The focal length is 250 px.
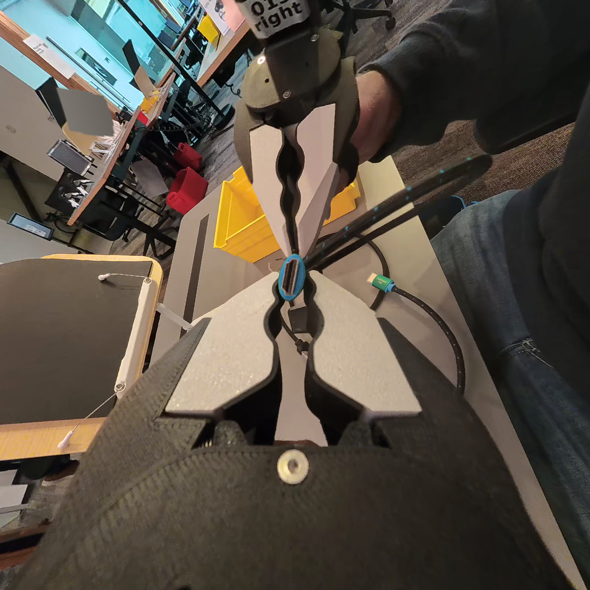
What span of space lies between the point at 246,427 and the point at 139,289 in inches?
18.98

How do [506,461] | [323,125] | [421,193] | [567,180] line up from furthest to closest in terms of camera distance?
1. [506,461]
2. [567,180]
3. [323,125]
4. [421,193]

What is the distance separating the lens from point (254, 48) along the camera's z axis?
141.6cm

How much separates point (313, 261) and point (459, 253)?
311 mm

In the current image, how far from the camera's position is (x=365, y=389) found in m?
0.07

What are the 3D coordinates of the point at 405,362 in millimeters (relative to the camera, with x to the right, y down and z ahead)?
(34, 21, 76)

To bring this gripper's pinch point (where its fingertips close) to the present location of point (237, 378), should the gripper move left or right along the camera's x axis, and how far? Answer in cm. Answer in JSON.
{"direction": "left", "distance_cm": 1.7}

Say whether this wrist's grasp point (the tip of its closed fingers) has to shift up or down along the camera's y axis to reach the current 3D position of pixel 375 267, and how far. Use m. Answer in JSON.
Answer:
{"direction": "up", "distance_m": 0.033}

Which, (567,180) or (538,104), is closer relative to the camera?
(567,180)

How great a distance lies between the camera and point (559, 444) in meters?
0.23

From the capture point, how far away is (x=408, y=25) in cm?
175.9

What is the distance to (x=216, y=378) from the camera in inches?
2.80

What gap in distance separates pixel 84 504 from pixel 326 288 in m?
0.09

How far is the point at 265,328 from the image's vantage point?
0.09m

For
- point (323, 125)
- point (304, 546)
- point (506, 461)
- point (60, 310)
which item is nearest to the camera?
point (304, 546)

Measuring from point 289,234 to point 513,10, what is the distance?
273 mm

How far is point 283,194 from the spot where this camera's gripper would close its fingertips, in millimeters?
60

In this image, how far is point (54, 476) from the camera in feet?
5.82

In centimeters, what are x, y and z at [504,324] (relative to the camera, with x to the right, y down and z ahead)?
(24.3, 3.5, 28.8)

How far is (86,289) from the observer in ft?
1.48

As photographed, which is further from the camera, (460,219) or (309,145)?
(460,219)

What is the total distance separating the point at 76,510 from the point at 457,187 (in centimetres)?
19.8

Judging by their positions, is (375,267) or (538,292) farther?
(375,267)

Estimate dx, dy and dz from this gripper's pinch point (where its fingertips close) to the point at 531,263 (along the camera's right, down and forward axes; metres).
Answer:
(0.249, -0.023, 0.118)

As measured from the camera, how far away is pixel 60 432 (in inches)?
13.26

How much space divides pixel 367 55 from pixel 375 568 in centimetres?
275.3

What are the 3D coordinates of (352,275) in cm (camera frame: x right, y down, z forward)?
(9.4, -3.3, 40.7)
